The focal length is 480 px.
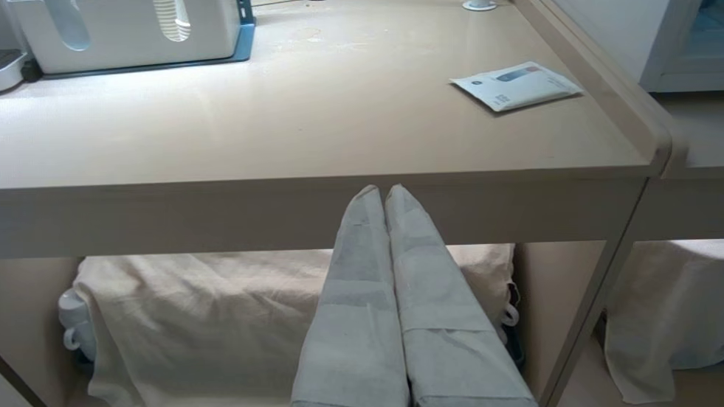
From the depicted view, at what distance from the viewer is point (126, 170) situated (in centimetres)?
48.6

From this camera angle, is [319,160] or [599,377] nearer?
[319,160]

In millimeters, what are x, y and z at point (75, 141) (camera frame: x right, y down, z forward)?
(-327, -70, 537)

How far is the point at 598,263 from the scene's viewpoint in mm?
566

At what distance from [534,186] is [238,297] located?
1.638ft

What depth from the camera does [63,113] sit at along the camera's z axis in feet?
1.94

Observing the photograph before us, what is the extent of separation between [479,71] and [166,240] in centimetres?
44.1

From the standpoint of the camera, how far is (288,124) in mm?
547

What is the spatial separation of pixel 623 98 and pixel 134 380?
83.9 centimetres

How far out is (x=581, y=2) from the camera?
0.69 m

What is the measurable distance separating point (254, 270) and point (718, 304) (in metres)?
0.73

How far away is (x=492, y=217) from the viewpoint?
0.50m

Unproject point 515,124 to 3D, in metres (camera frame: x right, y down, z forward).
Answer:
(0.164, -0.084, 0.529)

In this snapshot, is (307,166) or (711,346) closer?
(307,166)

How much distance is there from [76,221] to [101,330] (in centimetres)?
36.7

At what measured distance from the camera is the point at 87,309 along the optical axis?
2.507ft

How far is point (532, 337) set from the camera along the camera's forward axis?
77.1 cm

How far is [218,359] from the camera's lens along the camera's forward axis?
31.38 inches

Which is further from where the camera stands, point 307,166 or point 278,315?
point 278,315

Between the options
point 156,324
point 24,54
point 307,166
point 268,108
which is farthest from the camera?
point 156,324

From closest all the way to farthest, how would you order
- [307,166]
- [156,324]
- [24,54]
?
[307,166] → [24,54] → [156,324]

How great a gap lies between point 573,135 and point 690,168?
0.11 metres

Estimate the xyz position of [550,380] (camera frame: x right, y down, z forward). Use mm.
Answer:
(285, 269, 723)
